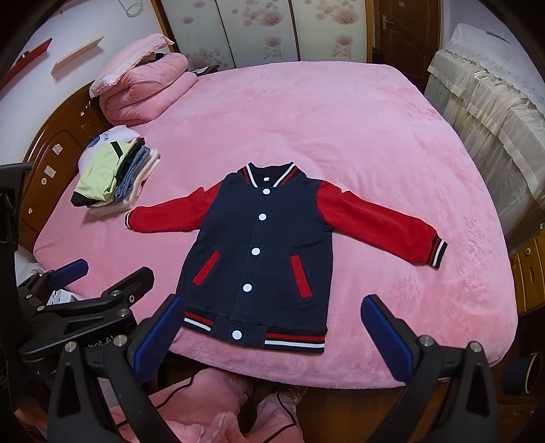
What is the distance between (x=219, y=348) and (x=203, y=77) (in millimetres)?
1863

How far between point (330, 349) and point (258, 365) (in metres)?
0.129

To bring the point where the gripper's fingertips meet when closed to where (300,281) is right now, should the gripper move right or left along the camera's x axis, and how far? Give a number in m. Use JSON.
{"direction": "right", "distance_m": 0.052}

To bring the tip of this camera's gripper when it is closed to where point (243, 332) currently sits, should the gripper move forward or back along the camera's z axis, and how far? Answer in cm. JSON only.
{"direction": "forward", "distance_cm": 20.0}

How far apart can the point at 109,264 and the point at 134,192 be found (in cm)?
26.0

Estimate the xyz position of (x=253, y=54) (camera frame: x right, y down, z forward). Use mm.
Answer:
(-187, -1880, 1583)

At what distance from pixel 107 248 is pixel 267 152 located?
0.585 metres

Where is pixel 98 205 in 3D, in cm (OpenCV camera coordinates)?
(-60.4, -9.4, 53.3)

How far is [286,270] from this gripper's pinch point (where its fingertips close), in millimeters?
254

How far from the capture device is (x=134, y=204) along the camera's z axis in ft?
1.935

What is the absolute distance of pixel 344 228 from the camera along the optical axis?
1.326 feet

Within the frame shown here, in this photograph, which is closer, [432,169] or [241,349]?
[241,349]

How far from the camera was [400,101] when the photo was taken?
0.663m

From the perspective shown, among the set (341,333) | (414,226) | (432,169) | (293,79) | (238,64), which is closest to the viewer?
(341,333)

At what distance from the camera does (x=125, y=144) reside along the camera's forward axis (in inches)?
25.16

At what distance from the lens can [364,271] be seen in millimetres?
357

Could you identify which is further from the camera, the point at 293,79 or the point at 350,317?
the point at 293,79

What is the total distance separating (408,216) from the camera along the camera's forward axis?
0.391 meters

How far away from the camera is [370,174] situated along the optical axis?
47.6 centimetres

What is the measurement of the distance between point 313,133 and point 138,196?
0.629 metres

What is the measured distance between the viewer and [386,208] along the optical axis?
1.364 feet

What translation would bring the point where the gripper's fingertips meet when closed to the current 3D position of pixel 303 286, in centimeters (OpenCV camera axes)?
(5.6, 5.9, 22.8)

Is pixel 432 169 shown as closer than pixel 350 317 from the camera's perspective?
No

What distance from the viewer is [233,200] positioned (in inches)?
19.17

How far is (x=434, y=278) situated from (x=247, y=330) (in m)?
0.378

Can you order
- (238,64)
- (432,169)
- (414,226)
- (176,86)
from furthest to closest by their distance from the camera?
(238,64) > (176,86) > (432,169) > (414,226)

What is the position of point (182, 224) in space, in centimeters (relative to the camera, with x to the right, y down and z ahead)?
(-22.2, -2.0, 48.7)
